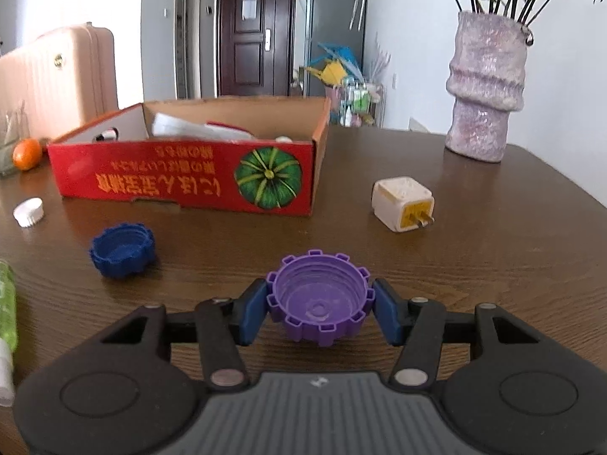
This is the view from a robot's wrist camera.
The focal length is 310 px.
Suppose another picture is butted against this photo's right edge. Is the white plug adapter nearer that shared border than the opposite edge? Return JSON. Answer: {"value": "yes"}
If the purple cap at pixel <319, 301> and the white plug adapter swapped places, would the purple cap at pixel <319, 301> end up closer to the camera than it is now? Return JSON. Answer: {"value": "no"}
If you rotated this photo by 180 degrees, would the purple cap at pixel <319, 301> be the lower of the two, compared with the white plug adapter? Return JSON. Answer: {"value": "no"}
Pulled directly away from the camera, would the white plug adapter lead the way ahead of the purple cap at pixel <319, 301>? Return JSON. Answer: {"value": "yes"}
